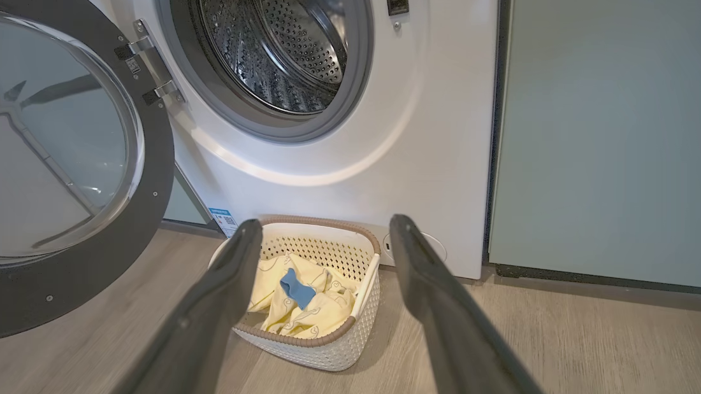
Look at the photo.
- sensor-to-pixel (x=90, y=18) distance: 38.7 centimeters.
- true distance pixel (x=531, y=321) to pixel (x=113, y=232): 67.7 centimeters.
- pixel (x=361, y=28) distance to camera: 35.4 centimeters.
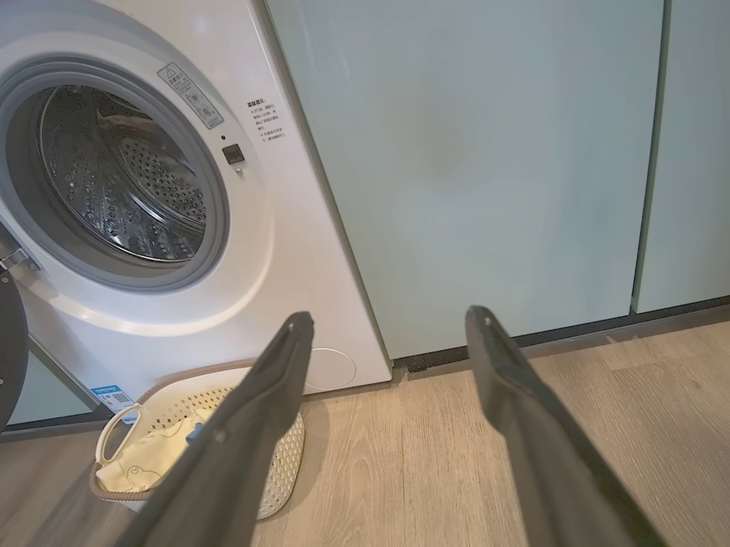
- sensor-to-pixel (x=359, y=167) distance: 47.5 centimeters.
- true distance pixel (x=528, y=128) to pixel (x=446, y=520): 52.4 centimeters.
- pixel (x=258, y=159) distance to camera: 48.9 centimeters.
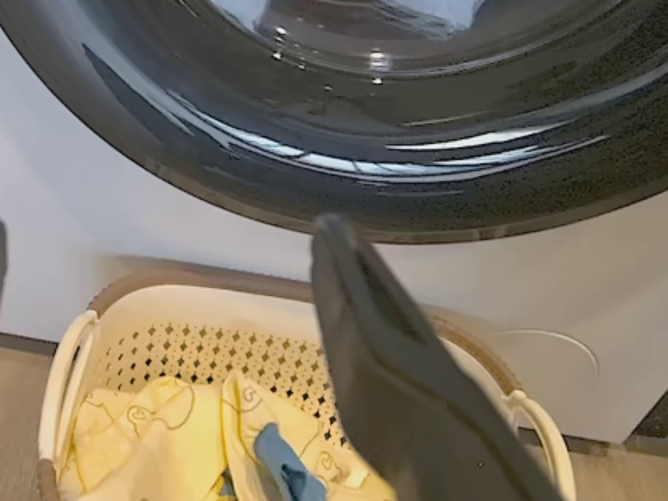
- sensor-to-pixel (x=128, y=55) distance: 41.9 centimeters.
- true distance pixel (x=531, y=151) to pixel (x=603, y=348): 22.6 centimeters.
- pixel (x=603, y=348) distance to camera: 63.0 centimeters.
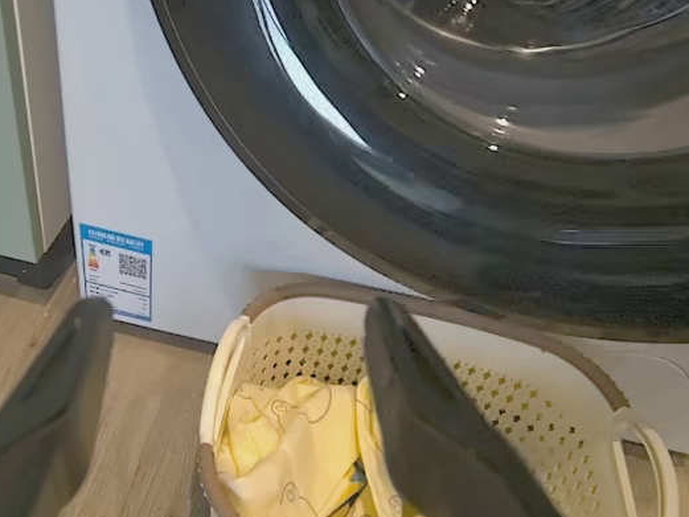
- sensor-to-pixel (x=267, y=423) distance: 44.4 centimeters.
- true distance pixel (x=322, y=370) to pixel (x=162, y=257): 16.9 centimeters.
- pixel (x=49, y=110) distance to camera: 48.5 centimeters.
